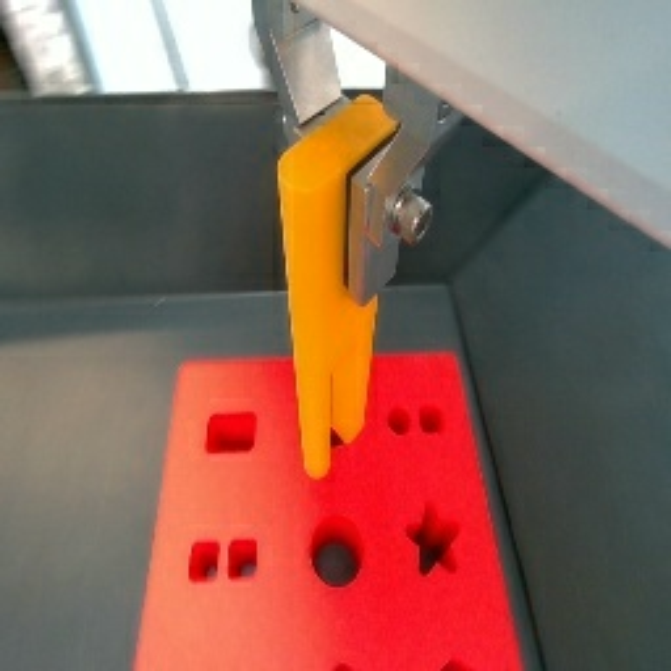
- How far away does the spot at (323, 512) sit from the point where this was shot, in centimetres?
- 28.2 centimetres
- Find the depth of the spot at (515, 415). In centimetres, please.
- 35.1 centimetres
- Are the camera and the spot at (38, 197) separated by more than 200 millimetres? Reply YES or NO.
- YES
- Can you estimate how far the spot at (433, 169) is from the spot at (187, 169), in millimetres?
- 226 millimetres
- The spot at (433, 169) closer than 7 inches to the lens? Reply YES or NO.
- NO
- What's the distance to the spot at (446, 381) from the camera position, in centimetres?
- 33.4 centimetres
